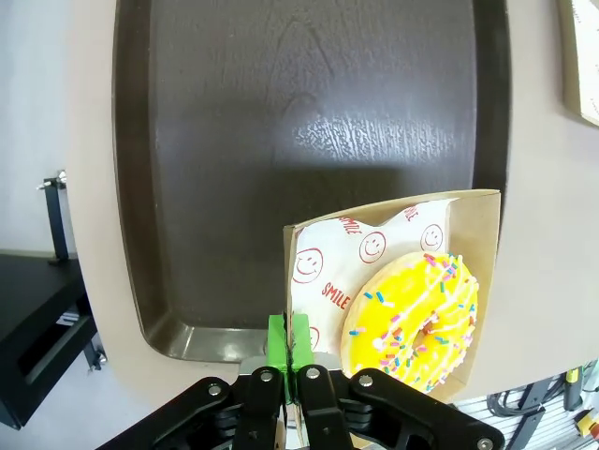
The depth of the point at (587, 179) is 9.9 in.
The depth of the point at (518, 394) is 20.6 in.
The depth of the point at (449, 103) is 9.0 in.
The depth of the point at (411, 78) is 8.8 in.
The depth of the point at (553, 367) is 12.8 in.
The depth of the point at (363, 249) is 6.2 in.
